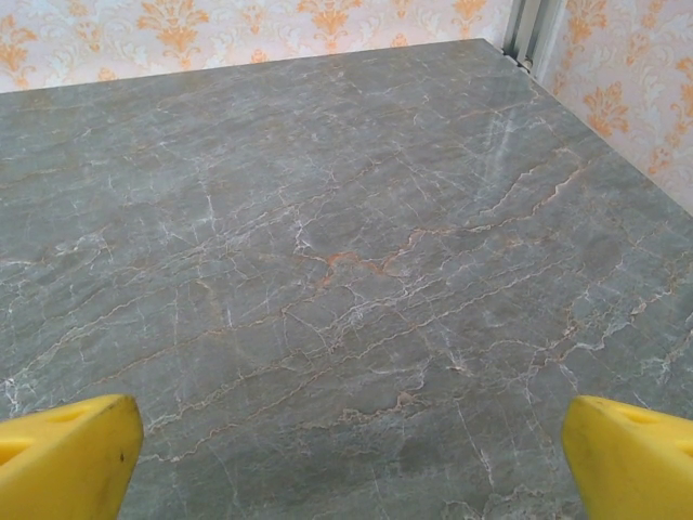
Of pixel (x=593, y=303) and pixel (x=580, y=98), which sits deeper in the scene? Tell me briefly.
The farther one is pixel (x=580, y=98).
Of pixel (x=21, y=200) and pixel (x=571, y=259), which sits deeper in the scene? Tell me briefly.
The farther one is pixel (x=21, y=200).
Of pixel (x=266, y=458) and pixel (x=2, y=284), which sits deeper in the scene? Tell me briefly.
The farther one is pixel (x=2, y=284).
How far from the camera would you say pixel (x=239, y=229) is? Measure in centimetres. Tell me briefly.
The camera is 24.1 centimetres from pixel (x=239, y=229).
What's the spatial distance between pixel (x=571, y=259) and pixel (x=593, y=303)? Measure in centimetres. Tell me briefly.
Roughly 2.9 centimetres in a straight line.
